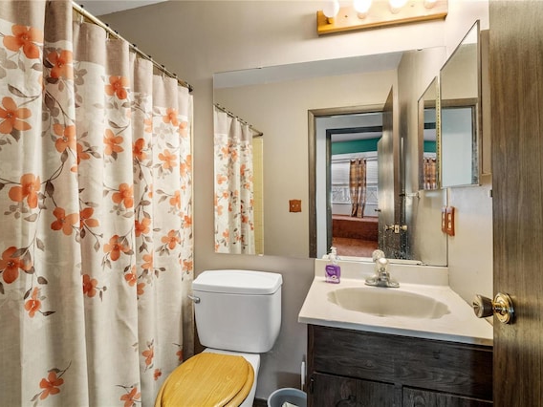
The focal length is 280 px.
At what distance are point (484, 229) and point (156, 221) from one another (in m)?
1.39

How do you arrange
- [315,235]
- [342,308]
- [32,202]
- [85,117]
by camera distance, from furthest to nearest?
[315,235] > [342,308] > [85,117] > [32,202]

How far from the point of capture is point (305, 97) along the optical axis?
153 centimetres

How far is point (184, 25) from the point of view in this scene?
1726 mm

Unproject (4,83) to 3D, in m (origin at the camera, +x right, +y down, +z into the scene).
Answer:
(-0.76, -0.34, 0.77)

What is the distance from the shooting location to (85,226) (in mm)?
1007

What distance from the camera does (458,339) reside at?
0.91 meters

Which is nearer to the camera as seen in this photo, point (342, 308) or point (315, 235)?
point (342, 308)

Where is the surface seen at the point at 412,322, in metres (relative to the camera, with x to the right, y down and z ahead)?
(0.49, 0.42, 0.99)

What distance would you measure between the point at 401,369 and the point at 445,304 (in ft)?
1.22

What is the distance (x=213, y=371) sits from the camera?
1250mm

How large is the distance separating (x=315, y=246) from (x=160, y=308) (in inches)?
34.7

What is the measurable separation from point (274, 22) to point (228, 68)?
0.36 meters

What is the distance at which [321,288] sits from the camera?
1.36 metres

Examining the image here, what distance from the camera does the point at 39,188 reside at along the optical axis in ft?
2.75

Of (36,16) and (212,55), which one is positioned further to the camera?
(212,55)

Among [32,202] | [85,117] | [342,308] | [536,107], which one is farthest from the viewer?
[342,308]

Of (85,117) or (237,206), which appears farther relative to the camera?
(237,206)

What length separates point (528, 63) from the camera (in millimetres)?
571

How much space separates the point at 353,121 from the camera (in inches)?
57.2

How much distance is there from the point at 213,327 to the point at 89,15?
146 centimetres

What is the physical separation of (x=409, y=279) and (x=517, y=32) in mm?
1099

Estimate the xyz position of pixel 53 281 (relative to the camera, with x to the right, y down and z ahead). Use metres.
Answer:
(-0.73, 0.26, 0.91)
